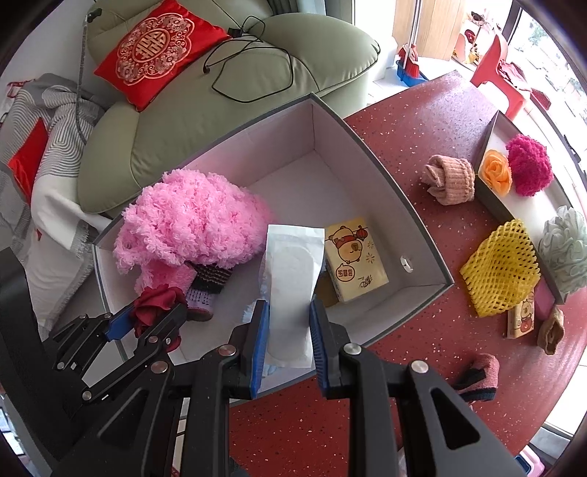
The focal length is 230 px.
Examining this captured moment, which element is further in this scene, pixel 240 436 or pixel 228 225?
pixel 240 436

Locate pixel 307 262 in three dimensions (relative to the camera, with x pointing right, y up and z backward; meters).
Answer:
(0.011, -0.007, -0.125)

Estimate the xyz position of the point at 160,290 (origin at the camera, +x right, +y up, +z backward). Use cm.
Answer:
(-9.6, -3.0, -14.9)

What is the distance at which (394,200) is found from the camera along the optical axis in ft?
0.520

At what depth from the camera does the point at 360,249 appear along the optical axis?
215 millimetres

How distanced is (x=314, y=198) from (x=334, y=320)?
0.458 ft

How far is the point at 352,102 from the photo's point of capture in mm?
543

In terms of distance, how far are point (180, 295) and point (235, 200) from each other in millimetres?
97

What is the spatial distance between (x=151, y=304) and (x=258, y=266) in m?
0.132

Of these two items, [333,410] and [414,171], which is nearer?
[333,410]

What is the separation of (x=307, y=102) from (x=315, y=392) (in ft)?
1.006

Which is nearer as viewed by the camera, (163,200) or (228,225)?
(163,200)

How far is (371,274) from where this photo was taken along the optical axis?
8.34 inches

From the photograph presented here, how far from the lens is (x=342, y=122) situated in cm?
16.3

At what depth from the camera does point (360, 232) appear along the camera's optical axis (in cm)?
21.9

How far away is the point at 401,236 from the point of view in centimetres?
17.9

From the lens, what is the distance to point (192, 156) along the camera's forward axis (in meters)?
0.182
